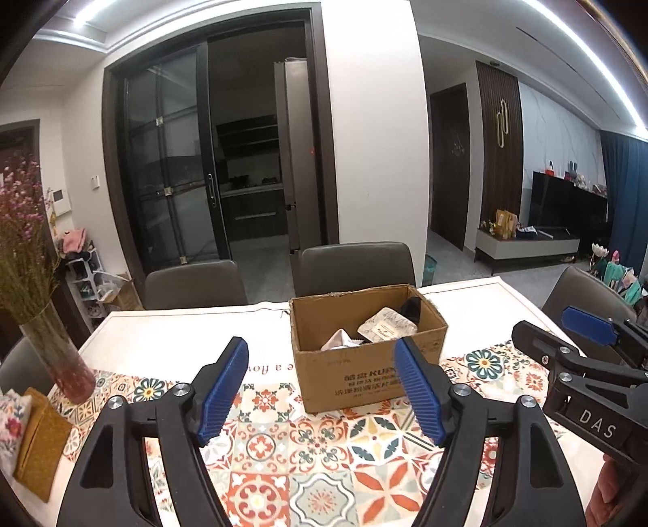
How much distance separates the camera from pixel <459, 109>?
2.14 metres

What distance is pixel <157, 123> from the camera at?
1.14 metres

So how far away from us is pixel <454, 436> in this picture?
0.06 metres

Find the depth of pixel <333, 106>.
1.14 metres

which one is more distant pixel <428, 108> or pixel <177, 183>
Pixel <428, 108>

